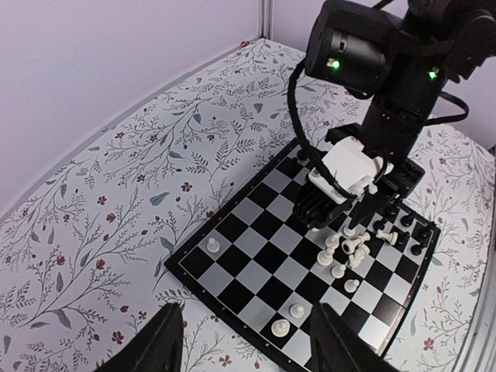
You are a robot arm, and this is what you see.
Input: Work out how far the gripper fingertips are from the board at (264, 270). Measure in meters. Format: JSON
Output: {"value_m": 0.214}
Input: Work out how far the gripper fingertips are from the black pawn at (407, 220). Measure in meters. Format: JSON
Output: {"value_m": 0.322}
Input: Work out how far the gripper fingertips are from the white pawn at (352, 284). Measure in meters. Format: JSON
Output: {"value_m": 0.233}
